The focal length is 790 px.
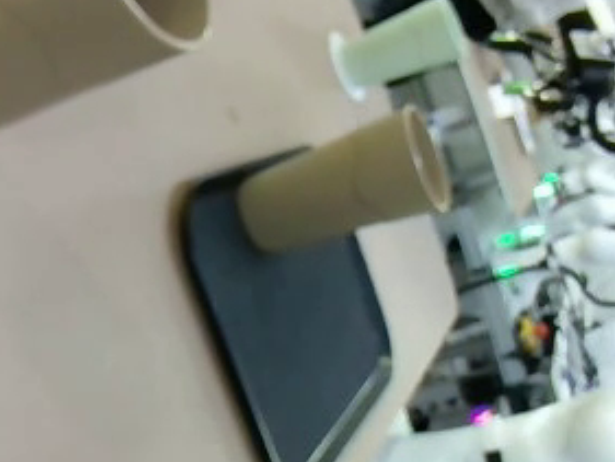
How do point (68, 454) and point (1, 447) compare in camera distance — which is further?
point (68, 454)

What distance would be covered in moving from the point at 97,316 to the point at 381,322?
46.0 cm

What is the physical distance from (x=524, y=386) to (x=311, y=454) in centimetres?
214.8

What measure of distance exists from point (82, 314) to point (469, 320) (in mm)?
2402

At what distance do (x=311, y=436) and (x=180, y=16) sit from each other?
1.373 feet

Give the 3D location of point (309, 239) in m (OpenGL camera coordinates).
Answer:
(0.002, -0.007, -0.657)

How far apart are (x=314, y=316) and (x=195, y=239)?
20.6cm

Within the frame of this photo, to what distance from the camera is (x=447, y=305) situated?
1.19m

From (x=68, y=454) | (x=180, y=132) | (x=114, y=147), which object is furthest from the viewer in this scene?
(x=180, y=132)

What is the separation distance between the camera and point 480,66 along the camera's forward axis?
8.641ft

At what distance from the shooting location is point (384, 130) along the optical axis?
60.4cm

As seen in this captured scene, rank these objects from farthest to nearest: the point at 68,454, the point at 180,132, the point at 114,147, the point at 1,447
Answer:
the point at 180,132 → the point at 114,147 → the point at 68,454 → the point at 1,447

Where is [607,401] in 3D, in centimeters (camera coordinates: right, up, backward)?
(41.3, -22.4, -102.0)

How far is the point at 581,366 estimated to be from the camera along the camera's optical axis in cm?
279.4

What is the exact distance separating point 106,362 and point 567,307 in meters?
2.77

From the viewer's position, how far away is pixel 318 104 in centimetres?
92.9

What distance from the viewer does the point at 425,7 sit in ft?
3.27

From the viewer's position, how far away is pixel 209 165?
2.104ft

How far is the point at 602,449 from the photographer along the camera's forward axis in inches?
38.49

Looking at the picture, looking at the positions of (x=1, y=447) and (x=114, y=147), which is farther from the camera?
(x=114, y=147)

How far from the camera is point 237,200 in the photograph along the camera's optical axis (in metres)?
0.66

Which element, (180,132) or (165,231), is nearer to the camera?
(165,231)

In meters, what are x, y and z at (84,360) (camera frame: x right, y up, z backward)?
(-0.127, -0.072, -0.436)
